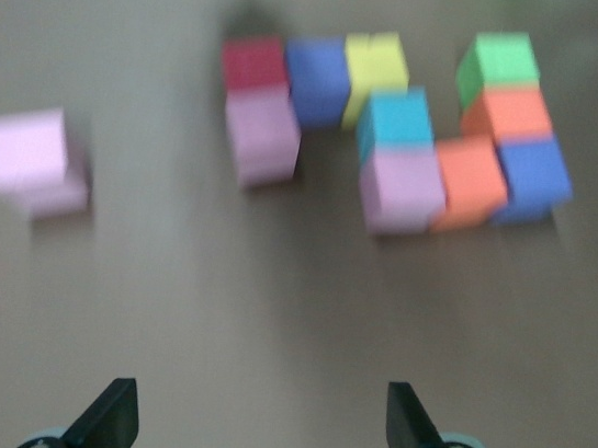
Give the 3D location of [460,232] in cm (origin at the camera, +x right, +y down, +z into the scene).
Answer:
(17.4, 1.0, 46.1)

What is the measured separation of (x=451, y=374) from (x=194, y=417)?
0.247m

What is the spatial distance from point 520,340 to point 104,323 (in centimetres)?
40.9

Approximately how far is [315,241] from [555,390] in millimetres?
281

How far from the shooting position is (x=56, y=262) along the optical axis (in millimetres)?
400

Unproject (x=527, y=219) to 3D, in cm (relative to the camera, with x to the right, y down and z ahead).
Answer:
(25.3, -0.5, 47.5)

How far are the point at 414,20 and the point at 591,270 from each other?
36.3 cm

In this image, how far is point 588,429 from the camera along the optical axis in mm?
407

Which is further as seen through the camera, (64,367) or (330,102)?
(330,102)

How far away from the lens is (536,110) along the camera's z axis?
1.472ft

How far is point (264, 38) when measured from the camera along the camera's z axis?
0.513 meters

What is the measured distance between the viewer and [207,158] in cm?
45.4

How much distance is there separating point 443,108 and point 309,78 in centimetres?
17.7

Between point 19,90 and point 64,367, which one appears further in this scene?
point 19,90

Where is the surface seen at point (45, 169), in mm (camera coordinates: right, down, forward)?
(-220, -48, 365)

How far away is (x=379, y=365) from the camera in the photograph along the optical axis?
40.4cm

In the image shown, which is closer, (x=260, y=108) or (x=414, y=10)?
(x=260, y=108)

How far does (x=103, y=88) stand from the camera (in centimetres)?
46.7

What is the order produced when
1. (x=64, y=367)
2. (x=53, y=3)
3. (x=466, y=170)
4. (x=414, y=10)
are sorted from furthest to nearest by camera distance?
(x=414, y=10) → (x=53, y=3) → (x=466, y=170) → (x=64, y=367)

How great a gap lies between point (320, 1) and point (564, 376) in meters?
0.507

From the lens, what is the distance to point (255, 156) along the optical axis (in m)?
0.414

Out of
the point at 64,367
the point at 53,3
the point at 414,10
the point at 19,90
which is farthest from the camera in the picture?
the point at 414,10

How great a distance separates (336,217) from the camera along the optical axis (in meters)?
0.449
